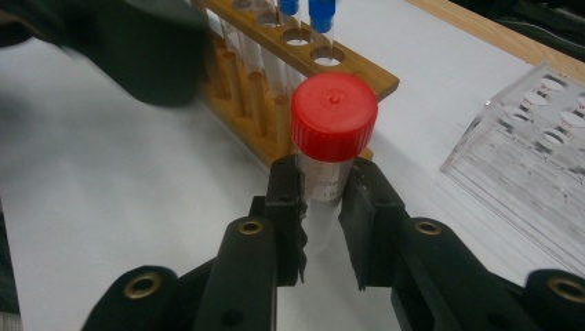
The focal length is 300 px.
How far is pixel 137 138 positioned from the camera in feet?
0.863

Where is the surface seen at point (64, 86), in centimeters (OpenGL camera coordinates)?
(-23.3, 8.1, -30.4)

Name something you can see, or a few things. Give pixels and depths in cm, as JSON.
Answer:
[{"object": "red cap", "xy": [334, 116], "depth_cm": 5.8}]

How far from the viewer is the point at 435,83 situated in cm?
31.5

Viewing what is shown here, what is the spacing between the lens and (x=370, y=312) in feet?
0.597

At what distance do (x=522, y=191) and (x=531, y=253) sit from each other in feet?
0.141

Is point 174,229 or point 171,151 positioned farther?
point 171,151

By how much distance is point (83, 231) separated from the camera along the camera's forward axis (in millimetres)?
210

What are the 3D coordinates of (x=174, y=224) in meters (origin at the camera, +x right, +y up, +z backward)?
(-0.084, -0.042, -0.214)

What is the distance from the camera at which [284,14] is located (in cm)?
19.2

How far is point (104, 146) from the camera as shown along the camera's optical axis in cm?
25.7

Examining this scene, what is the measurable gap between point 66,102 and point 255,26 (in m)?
0.210

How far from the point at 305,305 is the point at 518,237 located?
0.523 ft

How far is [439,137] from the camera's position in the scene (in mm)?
270

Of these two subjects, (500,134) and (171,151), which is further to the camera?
(171,151)

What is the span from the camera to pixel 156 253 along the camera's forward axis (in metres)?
0.201

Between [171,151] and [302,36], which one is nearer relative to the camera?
[302,36]

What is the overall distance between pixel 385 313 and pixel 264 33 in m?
0.200
